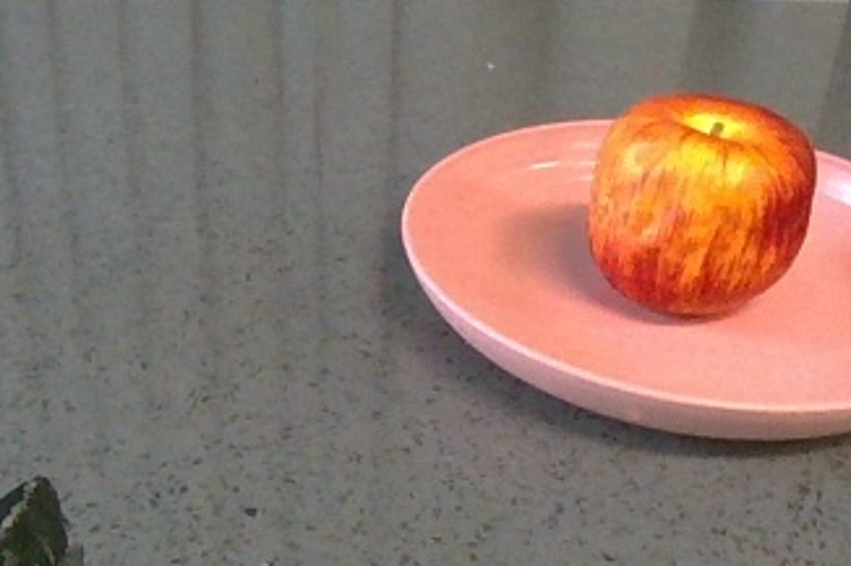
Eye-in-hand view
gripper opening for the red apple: 7 centimeters
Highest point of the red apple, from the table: 7 centimeters
